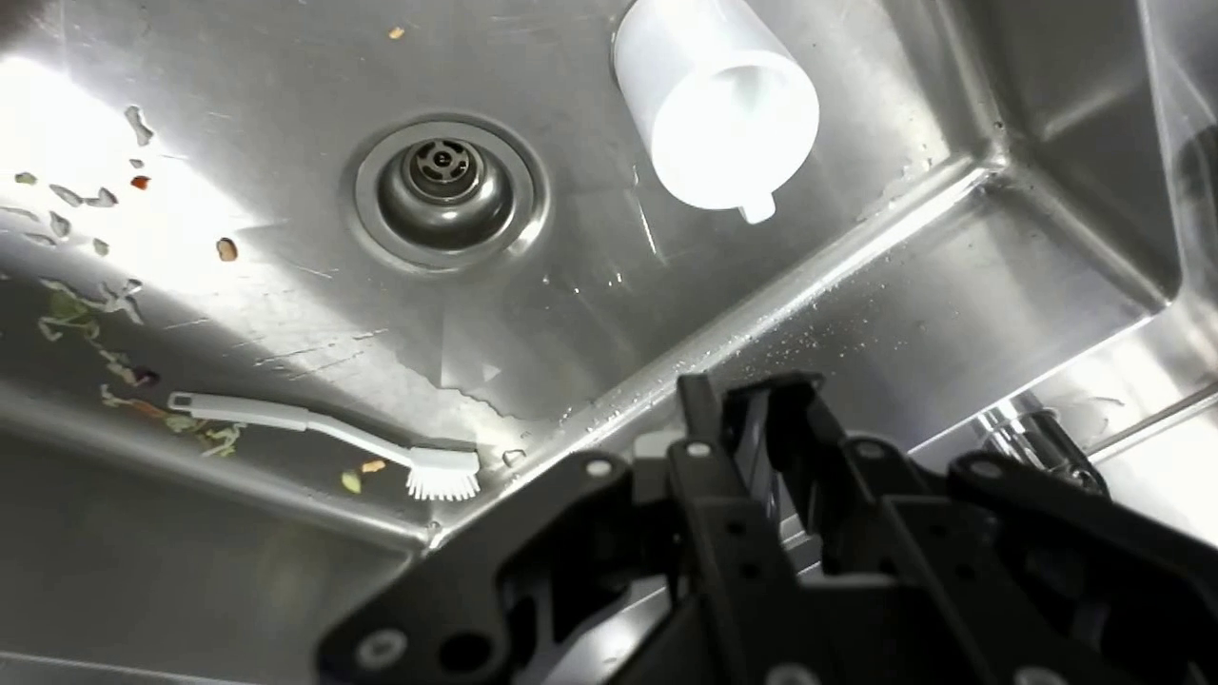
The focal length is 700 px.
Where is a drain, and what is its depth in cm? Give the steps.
Location: (450, 203)
Edge pixels: (361, 221), (536, 165)
Size in the image = √((536 − 361)² + (221 − 165)²) = 184 px
Physical size ≈ 11.7 cm
Depth = focal length × physical size / size in the image = 700 × 11.7 / 184 = 44.5 cm
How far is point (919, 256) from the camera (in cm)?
50.6
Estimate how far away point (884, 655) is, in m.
0.083
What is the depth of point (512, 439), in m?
0.624
